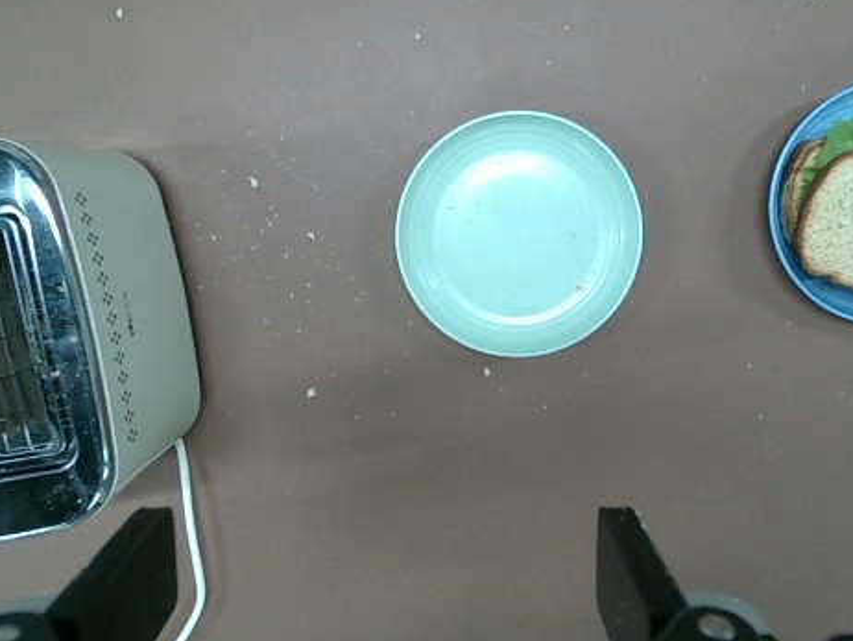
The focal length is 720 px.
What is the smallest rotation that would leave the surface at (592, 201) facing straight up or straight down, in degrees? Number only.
14
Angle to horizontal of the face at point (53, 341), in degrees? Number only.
9
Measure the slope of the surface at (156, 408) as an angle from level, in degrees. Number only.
88
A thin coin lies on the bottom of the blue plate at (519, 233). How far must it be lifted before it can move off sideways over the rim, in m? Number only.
0.015
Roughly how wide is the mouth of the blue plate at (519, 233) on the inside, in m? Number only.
0.186
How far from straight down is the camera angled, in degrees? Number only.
10
